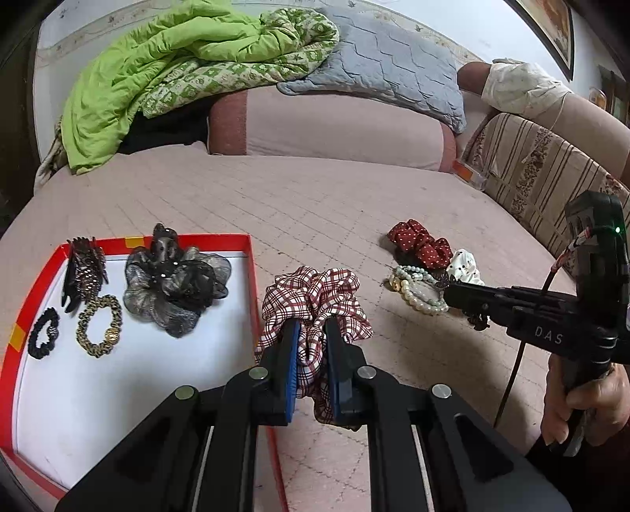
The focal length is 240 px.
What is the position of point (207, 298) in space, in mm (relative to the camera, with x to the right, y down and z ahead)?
(-81, 26, 173)

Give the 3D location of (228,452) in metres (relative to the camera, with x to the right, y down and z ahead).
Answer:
(-0.021, 0.047, 0.044)

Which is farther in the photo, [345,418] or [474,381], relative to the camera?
[474,381]

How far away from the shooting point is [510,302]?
0.118m

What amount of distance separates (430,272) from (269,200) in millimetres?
256

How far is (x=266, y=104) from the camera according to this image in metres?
0.497

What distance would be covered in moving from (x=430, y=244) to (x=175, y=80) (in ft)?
2.260

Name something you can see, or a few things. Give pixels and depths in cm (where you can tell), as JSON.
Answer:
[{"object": "pink quilted bed", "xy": [315, 205], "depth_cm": 37.3}, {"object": "green quilt", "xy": [177, 59]}, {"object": "red-and-white plaid scrunchie", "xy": [311, 292], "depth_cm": 12.7}, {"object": "striped cushion", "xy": [543, 169]}, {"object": "grey gauze flower clip", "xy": [177, 284], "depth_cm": 15.5}, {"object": "grey pillow", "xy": [390, 59]}]

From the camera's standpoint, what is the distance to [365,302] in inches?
9.52

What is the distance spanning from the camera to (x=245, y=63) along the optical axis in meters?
0.432

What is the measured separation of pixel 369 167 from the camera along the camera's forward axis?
57.4cm

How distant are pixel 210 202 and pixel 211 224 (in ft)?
0.197

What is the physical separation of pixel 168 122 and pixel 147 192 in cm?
28.2

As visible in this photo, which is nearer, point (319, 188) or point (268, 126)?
point (319, 188)

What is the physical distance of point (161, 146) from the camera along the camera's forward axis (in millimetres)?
475

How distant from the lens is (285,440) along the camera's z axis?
0.132m

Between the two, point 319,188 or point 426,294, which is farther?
point 319,188

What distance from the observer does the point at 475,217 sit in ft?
1.524
